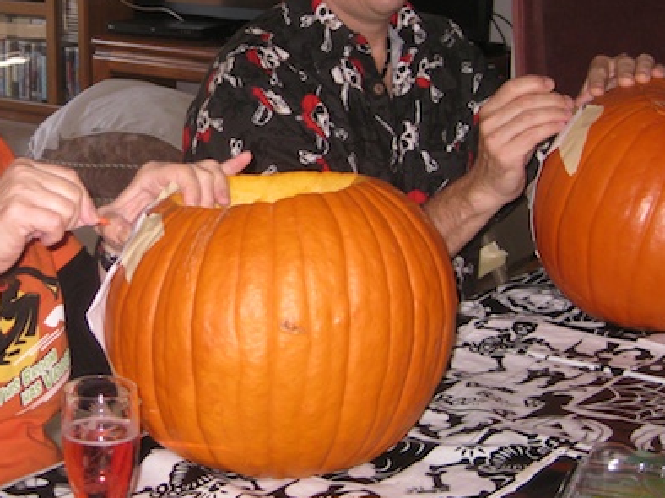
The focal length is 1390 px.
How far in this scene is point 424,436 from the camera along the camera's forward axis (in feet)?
4.13

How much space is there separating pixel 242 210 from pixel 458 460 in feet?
0.92

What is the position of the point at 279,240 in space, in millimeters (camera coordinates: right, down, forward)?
(-45, -7, 1157)

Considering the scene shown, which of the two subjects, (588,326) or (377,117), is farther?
(377,117)

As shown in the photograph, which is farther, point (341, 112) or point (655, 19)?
point (655, 19)

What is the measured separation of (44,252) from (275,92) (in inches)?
21.4

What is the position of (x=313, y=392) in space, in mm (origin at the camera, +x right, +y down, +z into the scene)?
(-16, 117, 1141)

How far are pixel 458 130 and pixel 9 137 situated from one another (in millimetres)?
4488

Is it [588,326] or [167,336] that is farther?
[588,326]

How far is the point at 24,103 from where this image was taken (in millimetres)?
6348

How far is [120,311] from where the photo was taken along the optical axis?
122 centimetres

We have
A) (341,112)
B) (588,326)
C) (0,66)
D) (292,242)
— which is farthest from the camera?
(0,66)

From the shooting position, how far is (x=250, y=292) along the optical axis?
1.14 metres

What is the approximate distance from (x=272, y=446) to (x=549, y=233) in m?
0.56

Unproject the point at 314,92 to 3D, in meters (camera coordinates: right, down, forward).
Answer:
(-0.02, -0.22, 1.93)

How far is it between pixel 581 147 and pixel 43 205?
685 mm

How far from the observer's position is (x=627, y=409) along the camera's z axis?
1.32m

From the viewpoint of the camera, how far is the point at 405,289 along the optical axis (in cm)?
119

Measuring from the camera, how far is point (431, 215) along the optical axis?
1767 millimetres

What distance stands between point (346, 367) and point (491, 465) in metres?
0.15

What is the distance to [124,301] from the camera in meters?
1.22

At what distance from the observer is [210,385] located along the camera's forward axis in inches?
45.1

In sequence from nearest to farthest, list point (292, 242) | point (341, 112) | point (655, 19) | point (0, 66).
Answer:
point (292, 242) → point (341, 112) → point (655, 19) → point (0, 66)
